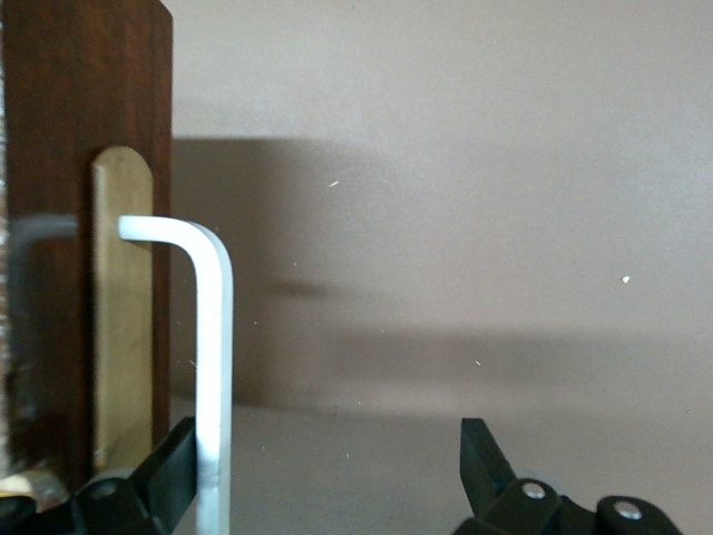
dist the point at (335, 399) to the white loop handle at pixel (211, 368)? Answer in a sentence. I get 5.8 in.
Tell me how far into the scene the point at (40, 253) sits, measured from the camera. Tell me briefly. Close to 4.5 in.
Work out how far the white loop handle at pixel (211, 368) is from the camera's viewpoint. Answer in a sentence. It's 5.3 in away.
